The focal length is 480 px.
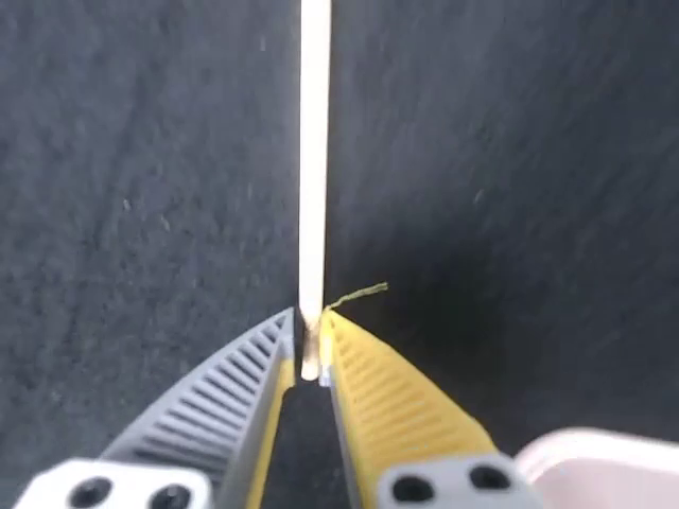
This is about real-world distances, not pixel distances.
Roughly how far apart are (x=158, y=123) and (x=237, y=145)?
0.056 feet

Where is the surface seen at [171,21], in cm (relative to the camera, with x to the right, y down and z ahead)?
(-3.2, -4.6, 9.8)

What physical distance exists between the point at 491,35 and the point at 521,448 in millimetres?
108

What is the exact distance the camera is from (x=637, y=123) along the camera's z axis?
0.11 m

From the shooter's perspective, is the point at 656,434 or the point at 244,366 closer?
the point at 244,366

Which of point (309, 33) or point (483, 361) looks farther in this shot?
point (483, 361)

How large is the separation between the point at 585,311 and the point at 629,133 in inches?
1.72

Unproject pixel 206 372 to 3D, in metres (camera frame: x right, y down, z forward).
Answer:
(-0.025, 0.026, 0.101)

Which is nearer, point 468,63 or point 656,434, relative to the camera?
point 468,63

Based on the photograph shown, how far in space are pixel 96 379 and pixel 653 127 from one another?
145 millimetres

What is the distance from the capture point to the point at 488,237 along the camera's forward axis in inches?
4.49

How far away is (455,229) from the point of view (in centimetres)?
11.3

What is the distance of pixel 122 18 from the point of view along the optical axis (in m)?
0.10

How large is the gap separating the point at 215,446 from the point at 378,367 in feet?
0.12

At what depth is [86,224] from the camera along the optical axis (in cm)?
11.0

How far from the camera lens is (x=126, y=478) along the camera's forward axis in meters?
0.07

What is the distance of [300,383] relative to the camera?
0.12 m

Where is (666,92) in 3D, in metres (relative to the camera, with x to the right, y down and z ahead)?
(0.074, -0.034, 0.104)

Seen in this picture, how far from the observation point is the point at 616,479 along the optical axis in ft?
0.42

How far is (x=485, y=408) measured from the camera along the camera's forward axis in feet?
0.43

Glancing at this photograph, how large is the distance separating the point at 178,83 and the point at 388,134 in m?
0.05
